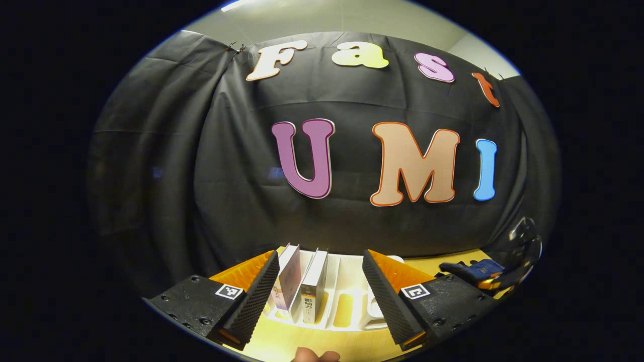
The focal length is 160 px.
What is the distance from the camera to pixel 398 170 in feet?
1.526

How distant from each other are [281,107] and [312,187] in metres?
0.352

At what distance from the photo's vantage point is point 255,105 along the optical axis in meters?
0.528

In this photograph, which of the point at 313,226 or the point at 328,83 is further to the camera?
the point at 313,226

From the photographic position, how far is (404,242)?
0.537 meters

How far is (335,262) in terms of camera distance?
1.317ft

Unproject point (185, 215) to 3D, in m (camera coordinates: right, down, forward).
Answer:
(-0.542, 0.136, 0.463)

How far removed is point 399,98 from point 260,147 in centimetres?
55.5

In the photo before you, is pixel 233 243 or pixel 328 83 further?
pixel 233 243

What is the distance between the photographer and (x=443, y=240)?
0.499 metres

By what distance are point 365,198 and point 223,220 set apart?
570mm

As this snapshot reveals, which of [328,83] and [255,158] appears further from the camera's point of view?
[255,158]

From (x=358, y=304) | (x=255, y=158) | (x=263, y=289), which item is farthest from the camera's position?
(x=255, y=158)

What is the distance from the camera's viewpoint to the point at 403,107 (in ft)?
1.443

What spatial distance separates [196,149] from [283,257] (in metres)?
0.571

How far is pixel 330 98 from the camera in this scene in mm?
476

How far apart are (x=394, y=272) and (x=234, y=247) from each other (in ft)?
2.349

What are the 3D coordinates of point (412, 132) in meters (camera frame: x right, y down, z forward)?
(0.300, -0.198, 0.442)

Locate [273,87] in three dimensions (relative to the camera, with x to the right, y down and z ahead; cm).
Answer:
(-18.8, -43.7, 49.9)

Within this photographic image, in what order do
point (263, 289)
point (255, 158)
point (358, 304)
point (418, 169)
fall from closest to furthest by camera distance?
point (263, 289) → point (358, 304) → point (418, 169) → point (255, 158)

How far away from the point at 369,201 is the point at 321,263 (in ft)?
0.971

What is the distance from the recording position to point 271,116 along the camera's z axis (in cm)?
52.5

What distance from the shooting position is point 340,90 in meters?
0.466
